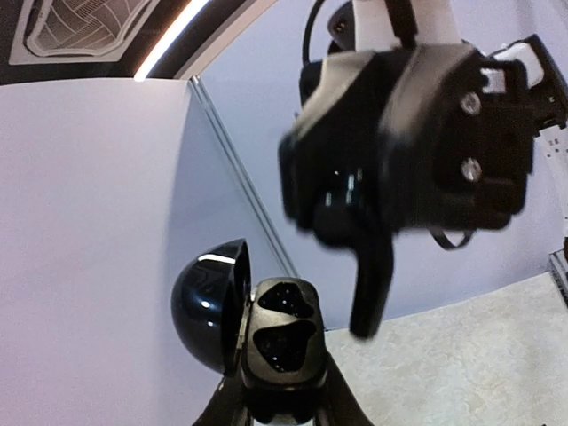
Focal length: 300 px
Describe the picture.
A tilted wrist-camera view shows a glossy black object with an open rounded lid and two hollows at the gripper, a blurry black mechanical device at the upper right, pale walls and a strip light overhead.
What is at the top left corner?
It is a pale mesh-like panel set in a dark ceiling, next to a bright strip light.
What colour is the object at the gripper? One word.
Black
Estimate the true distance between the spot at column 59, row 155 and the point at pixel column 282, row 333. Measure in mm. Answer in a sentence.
Between the spot at column 59, row 155 and the point at pixel column 282, row 333, the distance is 678 mm.
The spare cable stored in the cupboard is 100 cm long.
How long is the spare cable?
100 cm
